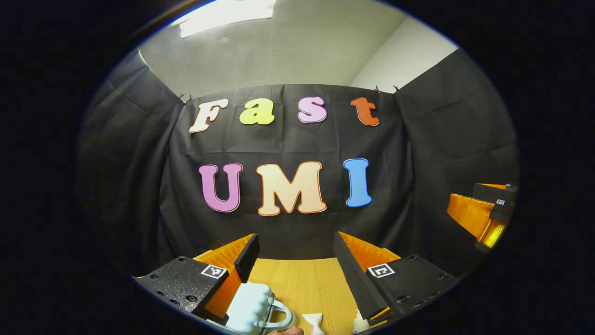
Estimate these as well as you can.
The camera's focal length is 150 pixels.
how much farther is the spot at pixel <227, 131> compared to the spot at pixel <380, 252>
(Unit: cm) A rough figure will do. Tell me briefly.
It's 67 centimetres deeper.
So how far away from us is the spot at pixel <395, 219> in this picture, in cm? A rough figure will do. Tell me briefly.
Close to 67 centimetres.
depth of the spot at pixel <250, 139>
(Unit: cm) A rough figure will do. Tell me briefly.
Around 74 centimetres.
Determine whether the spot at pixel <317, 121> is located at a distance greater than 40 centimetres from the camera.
yes
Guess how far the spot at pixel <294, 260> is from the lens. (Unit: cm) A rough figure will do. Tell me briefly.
65 centimetres or so.
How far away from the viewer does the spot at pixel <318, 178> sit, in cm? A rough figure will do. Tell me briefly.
It's roughly 70 centimetres from the lens.
